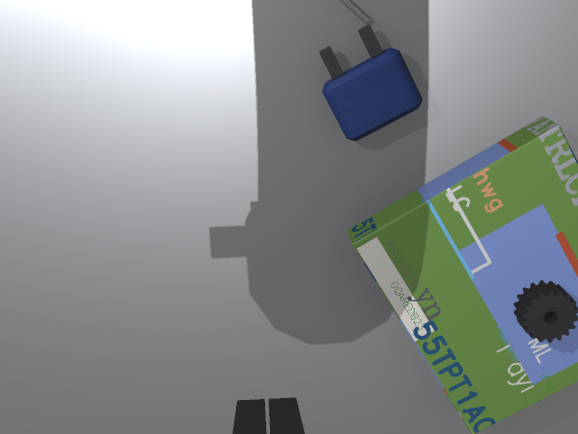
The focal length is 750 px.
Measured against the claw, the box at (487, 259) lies right.
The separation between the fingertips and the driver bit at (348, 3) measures 28.3 centimetres.
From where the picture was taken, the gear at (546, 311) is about 38.8 centimetres away.
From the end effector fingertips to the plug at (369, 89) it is 26.8 centimetres.
